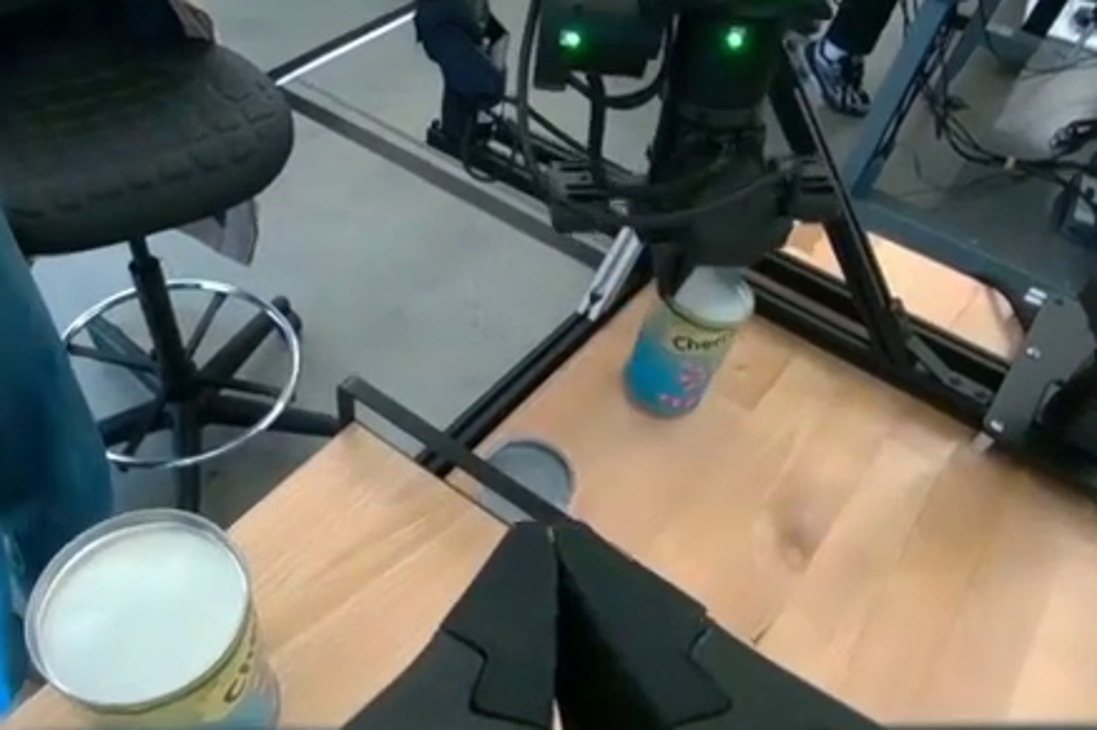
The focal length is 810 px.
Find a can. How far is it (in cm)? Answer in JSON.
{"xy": [146, 648], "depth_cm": 24.5}
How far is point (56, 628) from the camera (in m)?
0.249
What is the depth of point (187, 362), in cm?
144.6
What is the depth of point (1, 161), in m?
0.967
